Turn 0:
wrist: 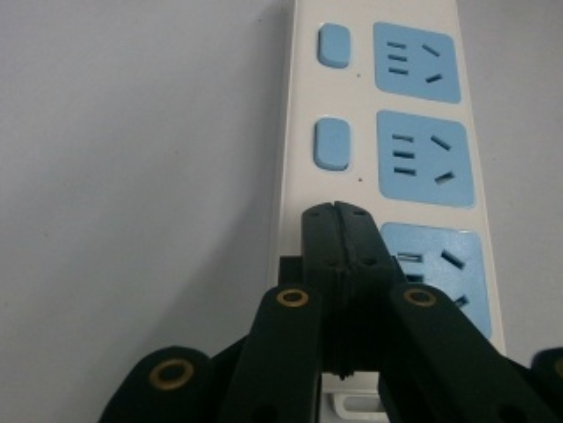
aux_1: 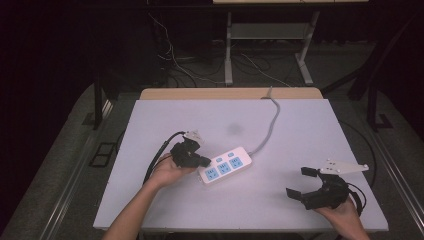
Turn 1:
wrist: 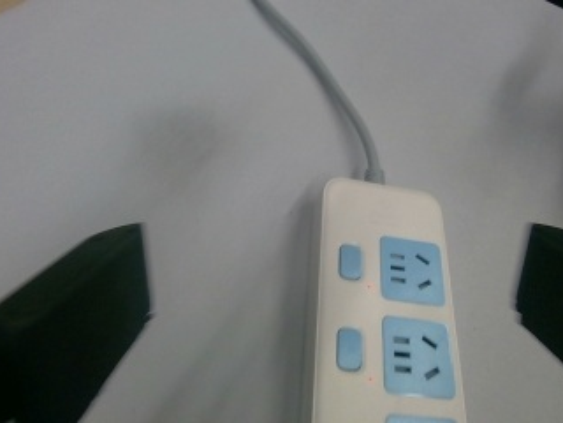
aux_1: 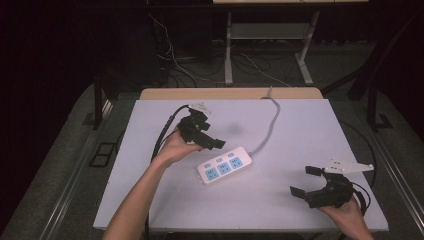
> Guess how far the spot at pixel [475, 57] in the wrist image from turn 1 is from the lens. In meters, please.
0.335 metres
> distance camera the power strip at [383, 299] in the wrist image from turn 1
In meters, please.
0.183 metres
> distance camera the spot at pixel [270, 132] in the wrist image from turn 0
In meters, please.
0.157 metres
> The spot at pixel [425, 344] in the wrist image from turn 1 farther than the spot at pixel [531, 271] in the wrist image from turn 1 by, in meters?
0.094 metres
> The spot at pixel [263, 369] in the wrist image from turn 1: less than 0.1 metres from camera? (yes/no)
no
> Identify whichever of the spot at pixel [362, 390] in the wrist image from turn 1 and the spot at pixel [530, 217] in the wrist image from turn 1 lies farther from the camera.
the spot at pixel [530, 217] in the wrist image from turn 1
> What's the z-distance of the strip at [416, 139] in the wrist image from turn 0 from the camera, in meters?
0.130 metres
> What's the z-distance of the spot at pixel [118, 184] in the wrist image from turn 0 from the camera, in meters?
0.140 metres
